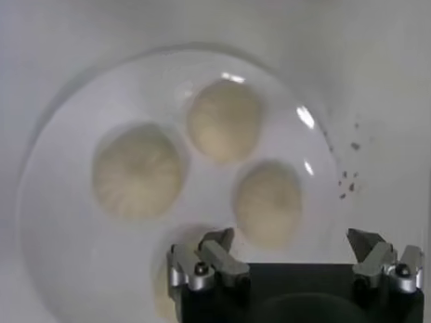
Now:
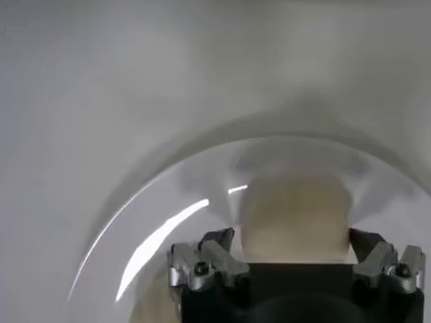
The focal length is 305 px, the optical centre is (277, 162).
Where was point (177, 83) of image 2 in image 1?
out of view
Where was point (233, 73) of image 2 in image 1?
out of view
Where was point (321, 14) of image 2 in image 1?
out of view
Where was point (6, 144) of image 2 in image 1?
out of view
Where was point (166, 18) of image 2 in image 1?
out of view
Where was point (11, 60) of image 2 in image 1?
out of view
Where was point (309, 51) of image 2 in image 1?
out of view
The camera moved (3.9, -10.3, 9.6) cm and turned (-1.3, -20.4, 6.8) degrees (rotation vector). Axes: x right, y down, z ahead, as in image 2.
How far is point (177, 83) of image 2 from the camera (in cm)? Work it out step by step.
Match in image 1: out of view, so can't triangulate
Depth ≈ 24.4 cm
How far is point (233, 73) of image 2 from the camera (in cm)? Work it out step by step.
Match in image 1: out of view, so can't triangulate
Depth ≈ 24.5 cm
